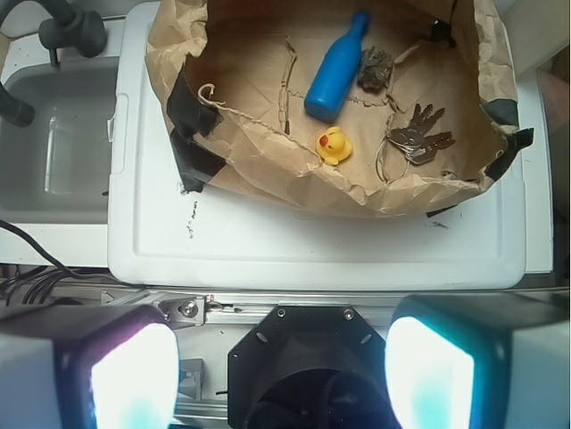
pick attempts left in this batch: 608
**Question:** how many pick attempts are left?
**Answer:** 608 pick attempts

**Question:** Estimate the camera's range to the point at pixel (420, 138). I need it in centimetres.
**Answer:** About 28.1 centimeters.

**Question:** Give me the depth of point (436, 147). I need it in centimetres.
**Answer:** About 27.8 centimeters.

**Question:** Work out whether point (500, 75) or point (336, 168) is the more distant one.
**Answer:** Point (336, 168).

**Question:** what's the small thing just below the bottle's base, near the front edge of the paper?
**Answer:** It's a yellow toy duck.

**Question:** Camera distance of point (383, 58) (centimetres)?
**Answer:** About 26.4 centimeters.

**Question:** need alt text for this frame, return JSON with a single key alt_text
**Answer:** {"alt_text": "Wrist camera view of a brown paper container holding a blue bottle, a yellow toy duck and other small items, on a white surface"}

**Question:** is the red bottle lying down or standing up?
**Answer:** lying down, but it's blue, not red

